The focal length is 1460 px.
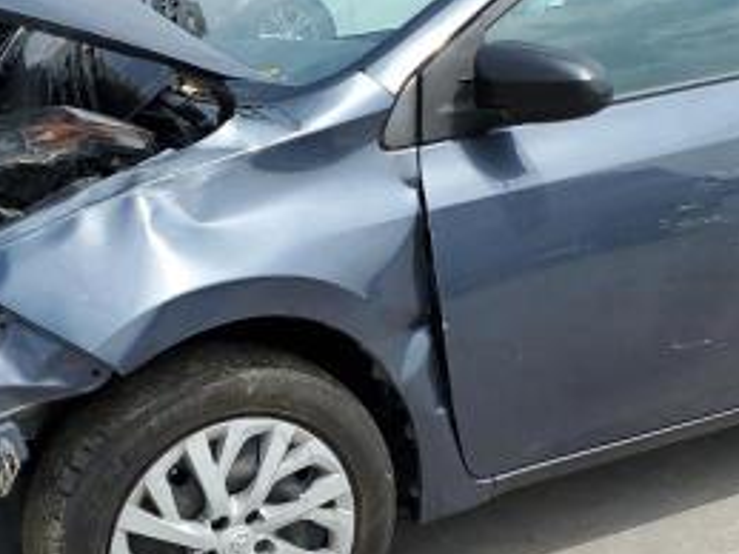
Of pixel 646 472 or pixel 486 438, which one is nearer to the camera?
pixel 486 438

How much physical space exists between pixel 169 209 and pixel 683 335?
124 centimetres

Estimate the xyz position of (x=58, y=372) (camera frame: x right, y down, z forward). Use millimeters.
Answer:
(-585, 181, 2844)

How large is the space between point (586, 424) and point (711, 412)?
14.8 inches

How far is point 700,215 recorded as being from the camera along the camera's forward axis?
131 inches

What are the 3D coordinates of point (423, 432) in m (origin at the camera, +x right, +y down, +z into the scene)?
(0.12, 0.34, 3.20)

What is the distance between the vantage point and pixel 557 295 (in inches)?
126

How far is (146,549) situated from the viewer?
3023 mm

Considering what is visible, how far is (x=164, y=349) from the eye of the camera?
2914 millimetres

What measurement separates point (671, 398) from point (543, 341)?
0.42 metres

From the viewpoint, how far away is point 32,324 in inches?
111

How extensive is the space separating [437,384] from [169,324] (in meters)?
0.62

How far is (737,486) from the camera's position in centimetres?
395

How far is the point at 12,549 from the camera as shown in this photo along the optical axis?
3142 millimetres

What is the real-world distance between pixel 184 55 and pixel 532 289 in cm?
89

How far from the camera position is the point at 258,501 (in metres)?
3.05

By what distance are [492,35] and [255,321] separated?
2.69ft

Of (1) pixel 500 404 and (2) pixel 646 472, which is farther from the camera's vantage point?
(2) pixel 646 472

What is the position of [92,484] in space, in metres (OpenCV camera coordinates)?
(-0.53, 0.40, 2.91)

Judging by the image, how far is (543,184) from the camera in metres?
3.17
